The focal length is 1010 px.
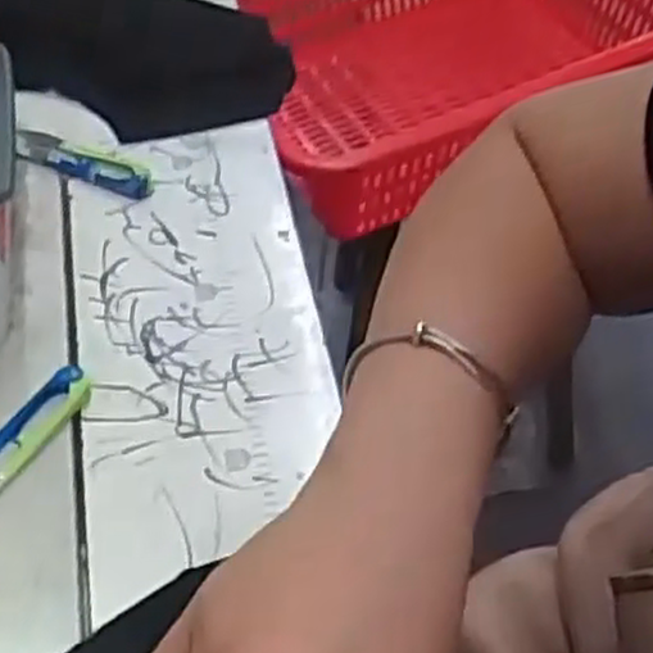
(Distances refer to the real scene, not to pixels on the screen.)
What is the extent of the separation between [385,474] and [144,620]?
0.13 metres

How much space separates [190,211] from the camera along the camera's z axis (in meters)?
0.53

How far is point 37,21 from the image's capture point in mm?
600

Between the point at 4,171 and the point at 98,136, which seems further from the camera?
the point at 98,136

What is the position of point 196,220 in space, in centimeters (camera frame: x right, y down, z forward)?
(-6.8, -5.6, 52.7)

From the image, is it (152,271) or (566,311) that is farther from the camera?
(152,271)

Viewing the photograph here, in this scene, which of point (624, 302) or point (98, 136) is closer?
point (624, 302)

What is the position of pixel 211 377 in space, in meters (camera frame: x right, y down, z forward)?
(-0.053, 0.024, 0.463)

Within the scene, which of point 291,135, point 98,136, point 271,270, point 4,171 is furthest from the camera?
point 291,135

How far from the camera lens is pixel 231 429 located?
1.459ft

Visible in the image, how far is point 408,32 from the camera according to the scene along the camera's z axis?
1.00 meters

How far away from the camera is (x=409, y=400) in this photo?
34.0 centimetres

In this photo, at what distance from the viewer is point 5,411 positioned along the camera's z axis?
46.5 cm

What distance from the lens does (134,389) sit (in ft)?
1.51

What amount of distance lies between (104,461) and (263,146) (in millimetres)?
207

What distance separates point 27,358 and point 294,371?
0.427ft

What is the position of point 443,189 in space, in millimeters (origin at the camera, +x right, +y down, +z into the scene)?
(48, -57, 425)

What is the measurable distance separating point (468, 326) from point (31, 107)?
32.6cm

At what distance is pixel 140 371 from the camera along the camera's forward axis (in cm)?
46.7

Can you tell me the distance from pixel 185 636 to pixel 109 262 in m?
0.25

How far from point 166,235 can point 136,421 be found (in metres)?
0.11

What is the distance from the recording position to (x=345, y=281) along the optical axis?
4.780 ft

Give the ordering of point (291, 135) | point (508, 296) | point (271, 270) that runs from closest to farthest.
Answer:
point (508, 296), point (271, 270), point (291, 135)
